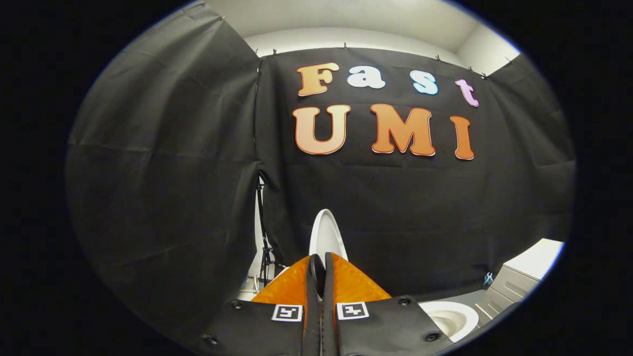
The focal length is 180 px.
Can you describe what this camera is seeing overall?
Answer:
A fisheye view shows a space hung with black fabric, with large colourful letters reading "Fast UMI" on the back. At the bottom, a black and orange gripper with square markers points towards a white rounded object. More white items sit at the lower right, and a thin black stand is at the left.
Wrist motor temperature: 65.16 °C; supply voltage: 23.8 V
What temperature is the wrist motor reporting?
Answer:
The wrist motor is reporting 65.16 °C.
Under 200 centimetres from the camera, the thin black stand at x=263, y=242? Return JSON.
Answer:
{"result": true}
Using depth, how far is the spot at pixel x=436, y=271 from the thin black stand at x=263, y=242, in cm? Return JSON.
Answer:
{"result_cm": 122.2}
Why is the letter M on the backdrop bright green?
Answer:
The letter M is actually orange, not green.
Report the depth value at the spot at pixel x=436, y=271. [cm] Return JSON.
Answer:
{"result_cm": 81.6}
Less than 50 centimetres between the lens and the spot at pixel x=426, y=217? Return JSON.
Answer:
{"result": false}
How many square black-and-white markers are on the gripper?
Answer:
Two
